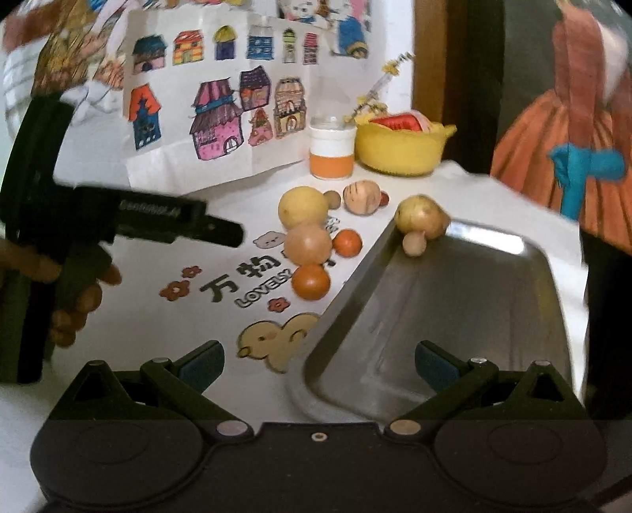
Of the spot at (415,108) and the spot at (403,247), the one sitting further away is the spot at (415,108).
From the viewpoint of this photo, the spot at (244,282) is 27.7 centimetres away.
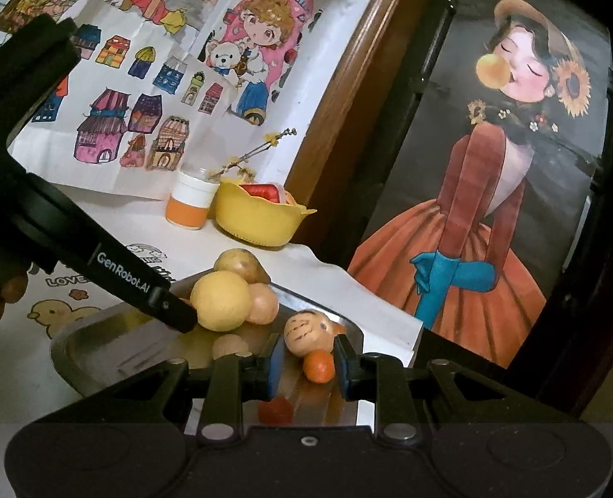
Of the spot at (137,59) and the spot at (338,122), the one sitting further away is the spot at (338,122).
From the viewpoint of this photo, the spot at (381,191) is 88.0 centimetres away.
